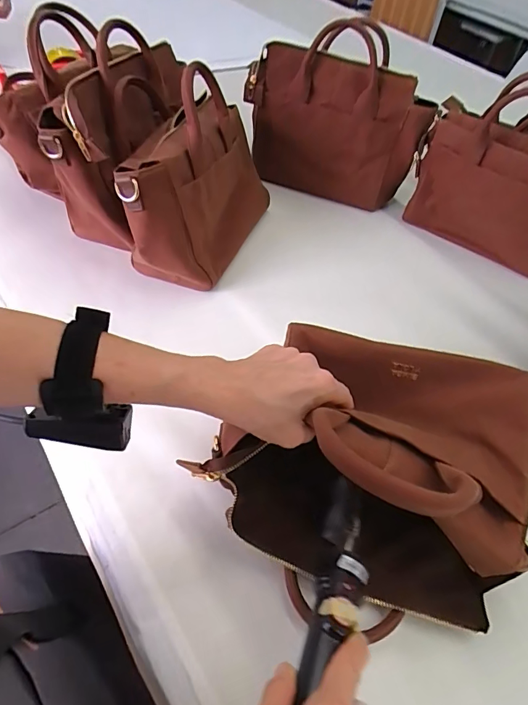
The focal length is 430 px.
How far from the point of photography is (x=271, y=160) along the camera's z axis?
0.825 m

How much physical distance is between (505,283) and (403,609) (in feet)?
1.749

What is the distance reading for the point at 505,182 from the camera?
2.092 feet

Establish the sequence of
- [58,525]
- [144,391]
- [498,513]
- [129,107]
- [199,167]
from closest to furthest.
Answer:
[144,391], [498,513], [199,167], [129,107], [58,525]

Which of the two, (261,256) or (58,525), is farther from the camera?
(58,525)

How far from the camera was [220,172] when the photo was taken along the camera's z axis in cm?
58.2

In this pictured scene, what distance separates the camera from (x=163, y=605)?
0.363 m

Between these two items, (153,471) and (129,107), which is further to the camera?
(129,107)

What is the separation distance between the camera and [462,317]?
65.3 centimetres

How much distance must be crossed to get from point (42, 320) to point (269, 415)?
0.533 feet

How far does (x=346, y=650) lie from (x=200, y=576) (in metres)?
0.149

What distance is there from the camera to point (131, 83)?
569 millimetres

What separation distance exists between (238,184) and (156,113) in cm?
15.8

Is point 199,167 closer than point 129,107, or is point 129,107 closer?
point 199,167

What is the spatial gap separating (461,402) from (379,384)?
3.01 inches

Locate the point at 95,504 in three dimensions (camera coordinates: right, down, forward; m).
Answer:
(-0.157, 0.141, 0.405)

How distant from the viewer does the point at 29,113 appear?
0.615 m

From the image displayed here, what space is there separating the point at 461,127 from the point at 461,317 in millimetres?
301

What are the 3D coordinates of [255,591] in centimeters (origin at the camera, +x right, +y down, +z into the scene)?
(-0.8, 20.3, 36.9)

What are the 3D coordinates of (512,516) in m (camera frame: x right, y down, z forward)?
(0.189, 0.124, 0.330)

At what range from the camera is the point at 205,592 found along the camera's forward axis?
36.9 centimetres

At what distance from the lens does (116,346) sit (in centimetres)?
28.9

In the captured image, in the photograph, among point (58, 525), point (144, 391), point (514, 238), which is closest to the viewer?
point (144, 391)
